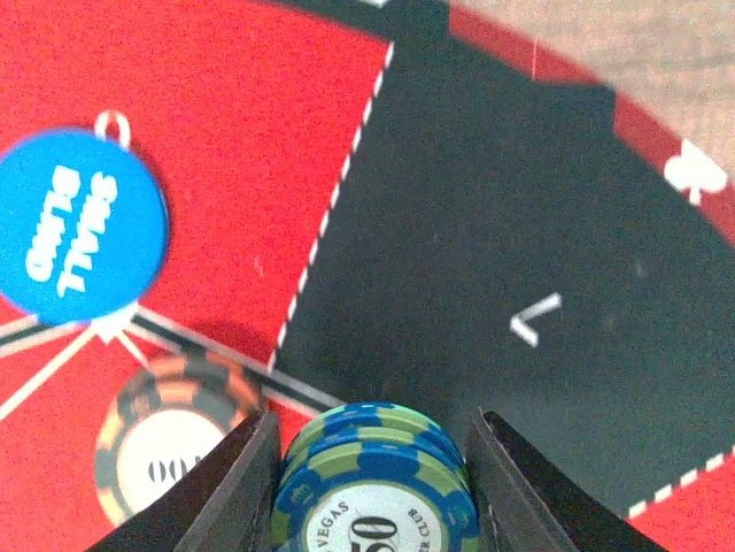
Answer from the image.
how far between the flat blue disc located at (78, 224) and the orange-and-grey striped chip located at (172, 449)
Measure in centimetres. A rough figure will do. 6 cm
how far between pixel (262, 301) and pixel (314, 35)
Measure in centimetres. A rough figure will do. 7 cm
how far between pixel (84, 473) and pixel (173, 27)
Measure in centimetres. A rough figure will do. 12 cm
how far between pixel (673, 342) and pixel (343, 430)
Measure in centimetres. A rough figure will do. 9 cm
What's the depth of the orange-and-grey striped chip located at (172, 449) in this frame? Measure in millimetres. 103 mm
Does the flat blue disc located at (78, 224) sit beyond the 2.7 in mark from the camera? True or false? true
